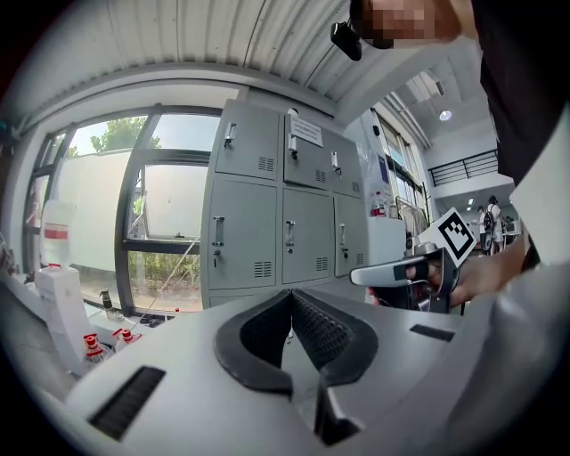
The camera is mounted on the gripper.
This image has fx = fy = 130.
Query: Which one is more in the foreground, the surface at (332, 314) or the surface at (258, 139)?
A. the surface at (258, 139) B. the surface at (332, 314)
Result: B
Query: Which one is more in the foreground, the surface at (259, 188) or the surface at (293, 321)?
A. the surface at (259, 188) B. the surface at (293, 321)
Result: B
Query: Which one is more in the foreground, the surface at (179, 174) or the surface at (340, 304)?
A. the surface at (340, 304) B. the surface at (179, 174)
Result: A
Query: Is the gap between the camera and the surface at (317, 114) smaller than 0.9m?
A. No B. Yes
Result: A
Query: If you stretched a string from the surface at (317, 114) straight to the surface at (340, 304), how long would it be?
A. 1.897m B. 2.867m
Result: A
